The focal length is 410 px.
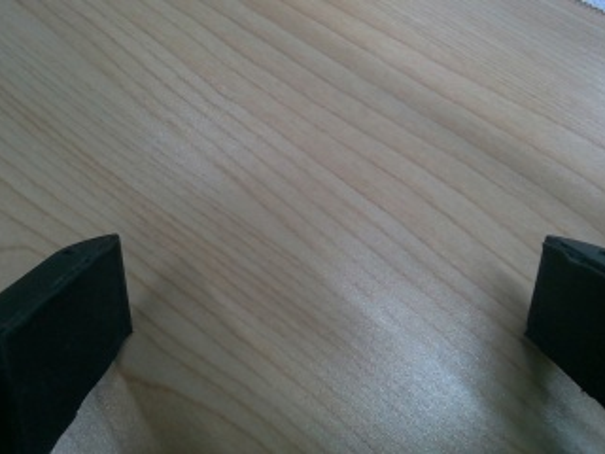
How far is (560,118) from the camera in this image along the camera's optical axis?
12.6cm

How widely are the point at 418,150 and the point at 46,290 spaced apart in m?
0.098

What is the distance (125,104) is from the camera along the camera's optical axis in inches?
4.91

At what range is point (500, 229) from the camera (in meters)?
0.109

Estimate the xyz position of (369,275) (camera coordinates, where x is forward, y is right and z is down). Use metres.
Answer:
(0.103, 0.017, 0.012)

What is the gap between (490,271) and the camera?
104mm

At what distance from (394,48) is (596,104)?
0.213 ft

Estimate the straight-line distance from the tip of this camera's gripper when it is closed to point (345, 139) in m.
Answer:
0.034

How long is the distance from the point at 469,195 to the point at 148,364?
9.2cm

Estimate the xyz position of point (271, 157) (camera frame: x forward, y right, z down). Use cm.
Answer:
(11.7, -0.9, -2.0)

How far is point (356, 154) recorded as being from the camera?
0.389ft

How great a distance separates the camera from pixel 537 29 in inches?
5.66

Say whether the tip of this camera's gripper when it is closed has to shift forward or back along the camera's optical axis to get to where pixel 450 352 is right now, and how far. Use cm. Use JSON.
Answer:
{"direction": "back", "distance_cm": 1.8}

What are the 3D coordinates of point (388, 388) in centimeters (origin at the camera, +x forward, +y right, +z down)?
(9.1, 1.9, 3.6)

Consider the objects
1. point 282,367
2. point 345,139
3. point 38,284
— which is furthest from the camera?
point 345,139

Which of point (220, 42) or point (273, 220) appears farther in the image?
point (220, 42)

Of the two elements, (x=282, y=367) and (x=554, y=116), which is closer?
(x=282, y=367)

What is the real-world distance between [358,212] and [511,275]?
0.134 ft

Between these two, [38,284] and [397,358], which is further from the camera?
[397,358]

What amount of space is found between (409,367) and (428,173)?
0.053 metres

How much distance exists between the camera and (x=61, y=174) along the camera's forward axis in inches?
4.45

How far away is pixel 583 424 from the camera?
0.089 m

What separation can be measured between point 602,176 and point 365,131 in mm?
67

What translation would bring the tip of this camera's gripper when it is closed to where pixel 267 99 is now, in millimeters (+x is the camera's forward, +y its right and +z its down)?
(14, -16, -46)

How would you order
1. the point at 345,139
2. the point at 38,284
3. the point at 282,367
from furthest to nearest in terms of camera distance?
the point at 345,139, the point at 282,367, the point at 38,284

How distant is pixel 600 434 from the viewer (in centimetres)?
8.8

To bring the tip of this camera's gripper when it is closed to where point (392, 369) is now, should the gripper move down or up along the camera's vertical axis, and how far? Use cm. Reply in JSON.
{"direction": "down", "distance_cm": 2.6}
